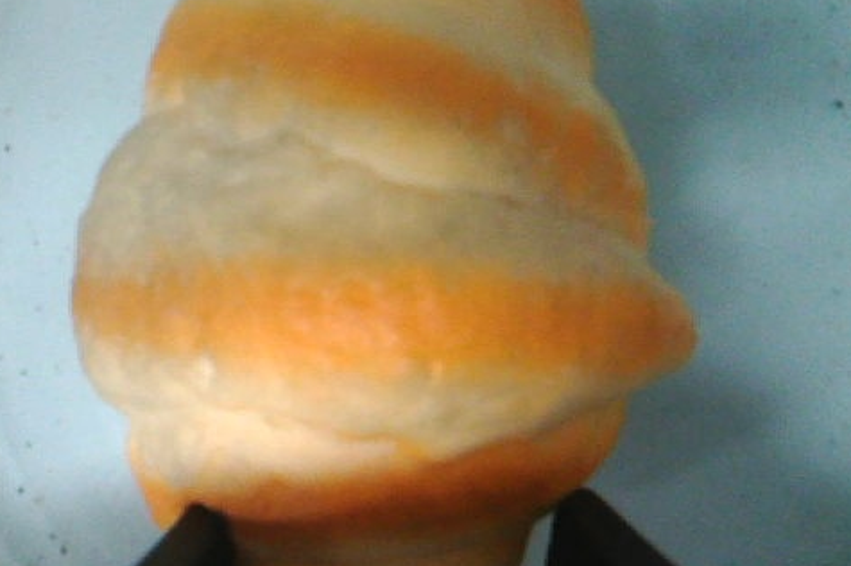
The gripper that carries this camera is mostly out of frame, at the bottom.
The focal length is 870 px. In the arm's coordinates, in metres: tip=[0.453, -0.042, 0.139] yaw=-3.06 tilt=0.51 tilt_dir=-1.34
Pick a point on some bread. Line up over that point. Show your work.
Bread: at (375, 312)
Spot straight below the gripper: (400, 563)
Error right in the picture ~ 0.001 m
Error up in the picture ~ 0.028 m
Picture right, in the arm's axes = (cos(yaw), sin(yaw)) = (cos(-3.06), sin(-3.06)) = (-0.997, -0.082)
Picture up, in the arm's axes = (-sin(yaw), cos(yaw)) = (0.082, -0.997)
Move = error right * picture right + error up * picture up = 0.001 * (-0.997, -0.082) + 0.028 * (0.082, -0.997) = (0.001, -0.028) m
Goal = tip + move = (0.453, -0.042) + (0.001, -0.028) = (0.454, -0.070) m
Length of the move = sqrt(0.001**2 + (-0.028)**2) = 0.028 m
Lined up to begin with (within 0.02 m)? 0.028 >= 0.02, so no
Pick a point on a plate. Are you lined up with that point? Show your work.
Plate: at (780, 52)
Spot straight below the gripper: (400, 563)
Error right in the picture ~ 0.063 m
Error up in the picture ~ 0.076 m
Picture right, in the arm's axes = (cos(yaw), sin(yaw)) = (cos(-3.06), sin(-3.06)) = (-0.997, -0.082)
Picture up, in the arm's axes = (-sin(yaw), cos(yaw)) = (0.082, -0.997)
Move = error right * picture right + error up * picture up = 0.063 * (-0.997, -0.082) + 0.076 * (0.082, -0.997) = (-0.057, -0.081) m
Goal = tip + move = (0.453, -0.042) + (-0.057, -0.081) = (0.396, -0.123) m
Length of the move = sqrt((-0.057)**2 + (-0.081)**2) = 0.099 m
Lined up (within 0.02 m)? 0.099 >= 0.02, so no
